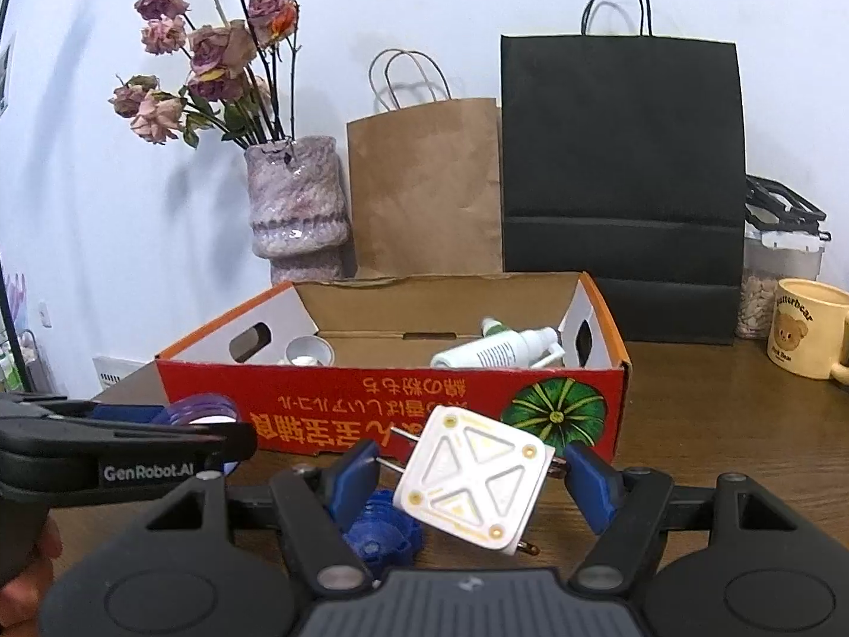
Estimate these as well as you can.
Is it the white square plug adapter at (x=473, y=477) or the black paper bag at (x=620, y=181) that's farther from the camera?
the black paper bag
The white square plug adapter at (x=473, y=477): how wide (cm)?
3.9 centimeters
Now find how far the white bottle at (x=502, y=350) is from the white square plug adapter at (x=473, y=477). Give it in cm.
14.5 centimeters
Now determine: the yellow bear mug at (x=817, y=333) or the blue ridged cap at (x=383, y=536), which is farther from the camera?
the yellow bear mug
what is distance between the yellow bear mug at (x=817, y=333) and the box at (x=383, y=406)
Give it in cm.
37.8 centimeters
